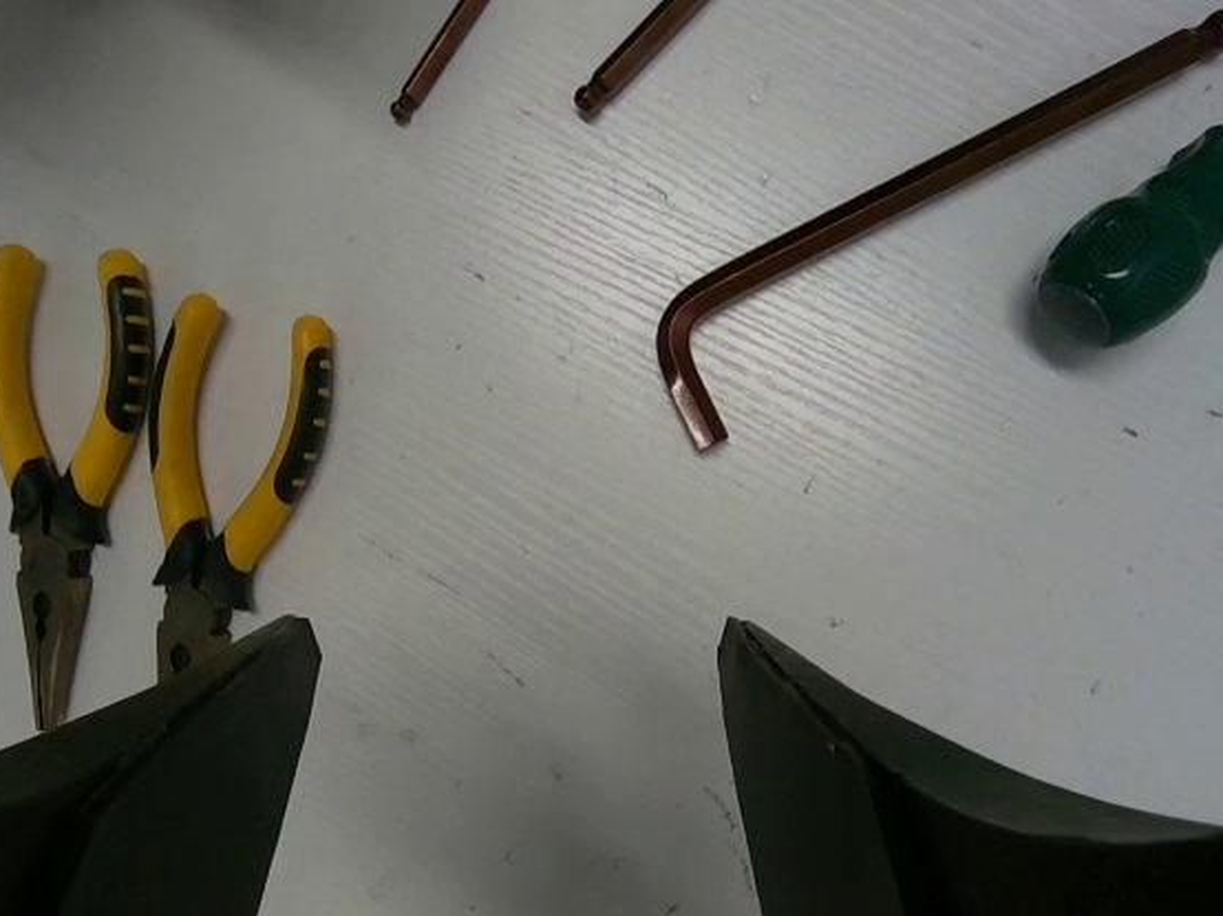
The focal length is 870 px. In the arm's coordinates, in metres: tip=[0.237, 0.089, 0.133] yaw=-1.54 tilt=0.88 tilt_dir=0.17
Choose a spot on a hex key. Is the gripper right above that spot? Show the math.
Hex key: at (1182, 49)
Going straight down, the gripper lands at: (598, 589)
Error right in the picture ≈ 0.159 m
Error up in the picture ≈ 0.150 m
Picture right, in the arm's axes = (cos(yaw), sin(yaw)) = (cos(-1.54), sin(-1.54)) = (0.031, -1.000)
Picture up, in the arm's axes = (-sin(yaw), cos(yaw)) = (1.000, 0.031)
Move = error right × picture right + error up × picture up = 0.159 × (0.031, -1.000) + 0.150 × (1.000, 0.031) = (0.155, -0.154) m
Target = tip + move = (0.237, 0.089) + (0.155, -0.154) = (0.392, -0.065) m
Distance to move = √(0.155² + (-0.154)²) = 0.218 m
Lined up (within 0.02 m)? 0.218 ≥ 0.02, so no
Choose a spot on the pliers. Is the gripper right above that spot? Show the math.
Pliers: at (206, 572)
Going straight down, the gripper lands at: (598, 589)
Error right in the picture ≈ -0.127 m
Error up in the picture ≈ 0.004 m
Picture right, in the arm's axes = (cos(yaw), sin(yaw)) = (cos(-1.54), sin(-1.54)) = (0.031, -1.000)
Picture up, in the arm's axes = (-sin(yaw), cos(yaw)) = (1.000, 0.031)
Move = error right × picture right + error up × picture up = -0.127 × (0.031, -1.000) + 0.004 × (1.000, 0.031) = (0.000, 0.127) m
Target = tip + move = (0.237, 0.089) + (0.000, 0.127) = (0.237, 0.216) m
Distance to move = √(0.000² + 0.127²) = 0.127 m
Lined up (within 0.02 m)? 0.127 ≥ 0.02, so no
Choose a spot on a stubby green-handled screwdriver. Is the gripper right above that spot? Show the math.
Stubby green-handled screwdriver: at (1138, 254)
Going straight down, the gripper lands at: (598, 589)
Error right in the picture ≈ 0.140 m
Error up in the picture ≈ 0.089 m
Picture right, in the arm's axes = (cos(yaw), sin(yaw)) = (cos(-1.54), sin(-1.54)) = (0.031, -1.000)
Picture up, in the arm's axes = (-sin(yaw), cos(yaw)) = (1.000, 0.031)
Move = error right × picture right + error up × picture up = 0.140 × (0.031, -1.000) + 0.089 × (1.000, 0.031) = (0.093, -0.137) m
Target = tip + move = (0.237, 0.089) + (0.093, -0.137) = (0.330, -0.048) m
Distance to move = √(0.093² + (-0.137)²) = 0.166 m
Lined up (within 0.02 m)? 0.166 ≥ 0.02, so no
